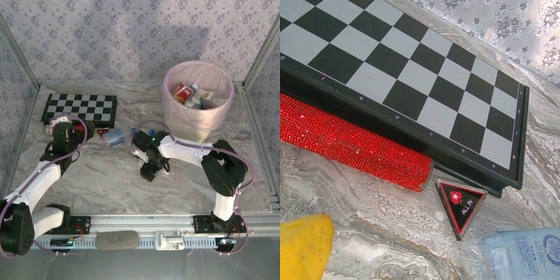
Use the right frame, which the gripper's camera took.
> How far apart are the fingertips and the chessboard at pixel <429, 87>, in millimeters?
Roughly 205 millimeters.
